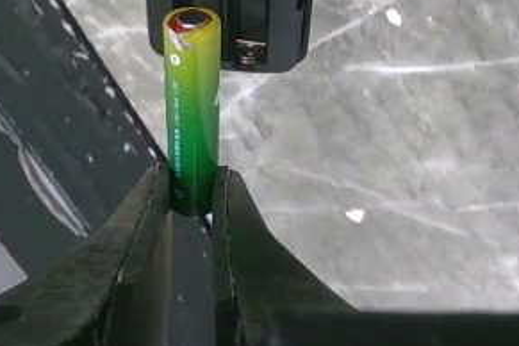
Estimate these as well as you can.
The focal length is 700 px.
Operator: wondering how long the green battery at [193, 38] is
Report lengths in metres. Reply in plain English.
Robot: The actual length of the green battery at [193, 38] is close to 0.037 m.
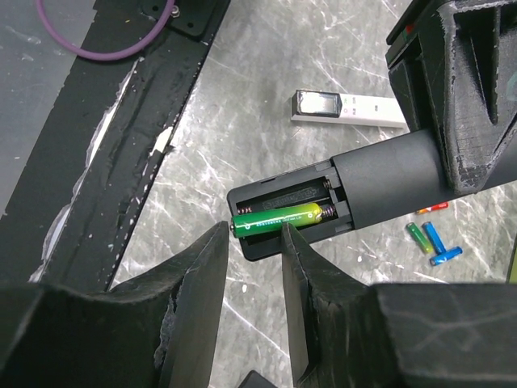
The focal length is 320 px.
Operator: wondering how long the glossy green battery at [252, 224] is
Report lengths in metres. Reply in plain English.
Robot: The actual length of the glossy green battery at [252, 224] is close to 0.044 m.
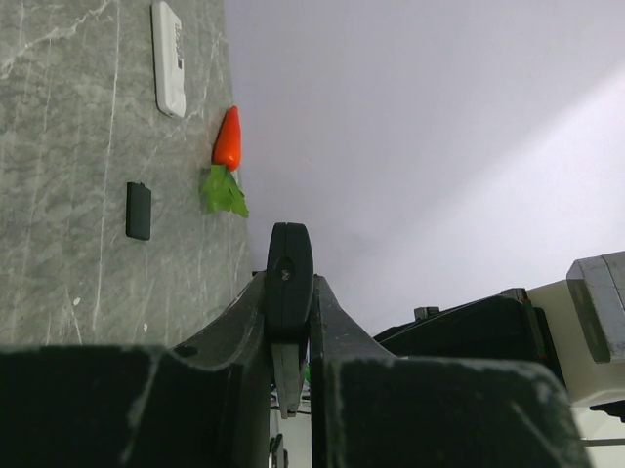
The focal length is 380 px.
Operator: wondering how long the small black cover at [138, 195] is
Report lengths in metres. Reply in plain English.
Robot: The actual length of the small black cover at [138, 195] is close to 0.058 m.
